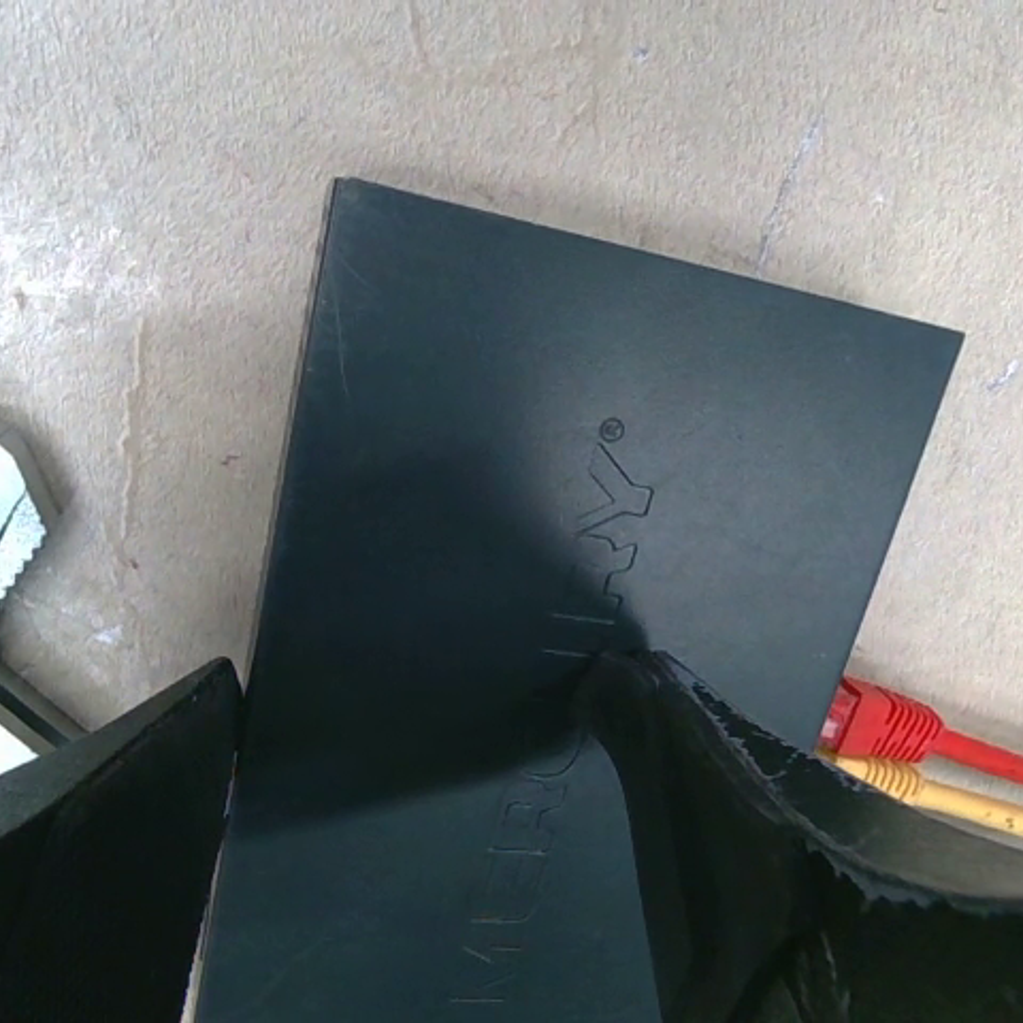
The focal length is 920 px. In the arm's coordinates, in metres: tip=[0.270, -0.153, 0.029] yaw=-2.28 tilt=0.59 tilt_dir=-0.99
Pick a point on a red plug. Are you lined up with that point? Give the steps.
Red plug: pixel (881, 725)
Going straight down, the gripper lands at: (442, 669)
Offset right in the image ≈ 0.086 m
Offset up in the image ≈ -0.021 m
Image right, in the arm's axes = (cos(yaw), sin(yaw)) = (cos(-2.28), sin(-2.28)) = (-0.651, -0.759)
Image up, in the arm's axes = (-sin(yaw), cos(yaw)) = (0.759, -0.651)
Move = offset right · image right + offset up · image up = 0.086 · (-0.651, -0.759) + (-0.021) · (0.759, -0.651) = (-0.072, -0.052) m
New position = tip + move = (0.270, -0.153) + (-0.072, -0.052) = (0.198, -0.205) m
Distance to move = √((-0.072)² + (-0.052)²) = 0.089 m
Lined up (within 0.02 m)? 0.089 ≥ 0.02, so no
